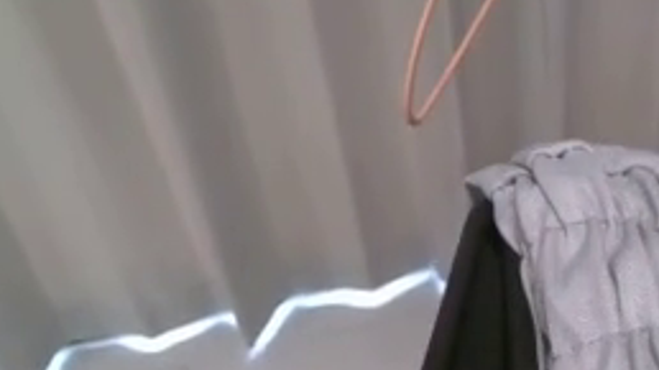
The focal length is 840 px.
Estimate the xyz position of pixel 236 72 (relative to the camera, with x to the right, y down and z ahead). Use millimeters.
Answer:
(-137, -174, 1342)

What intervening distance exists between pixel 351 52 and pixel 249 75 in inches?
6.46

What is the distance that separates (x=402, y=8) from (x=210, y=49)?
0.298 metres

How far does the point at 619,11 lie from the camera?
52.39 inches

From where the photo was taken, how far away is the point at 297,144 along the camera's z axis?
1.418m

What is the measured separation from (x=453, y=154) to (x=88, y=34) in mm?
586

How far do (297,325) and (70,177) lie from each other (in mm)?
479

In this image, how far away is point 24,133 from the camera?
1.359m

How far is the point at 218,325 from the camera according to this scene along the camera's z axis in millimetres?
1602

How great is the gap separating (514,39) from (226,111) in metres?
0.475

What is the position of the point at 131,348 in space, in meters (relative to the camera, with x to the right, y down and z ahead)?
(-0.359, 0.307, 1.602)

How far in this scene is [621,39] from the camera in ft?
4.452

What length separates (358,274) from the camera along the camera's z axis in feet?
5.164

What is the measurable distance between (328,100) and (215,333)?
0.523 meters

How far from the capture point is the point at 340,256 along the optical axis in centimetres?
155.1

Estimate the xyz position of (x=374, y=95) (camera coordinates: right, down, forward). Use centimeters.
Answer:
(8.0, -14.7, 138.2)

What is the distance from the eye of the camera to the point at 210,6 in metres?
1.281

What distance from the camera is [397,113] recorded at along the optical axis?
139.0 cm

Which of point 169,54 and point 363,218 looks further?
point 363,218
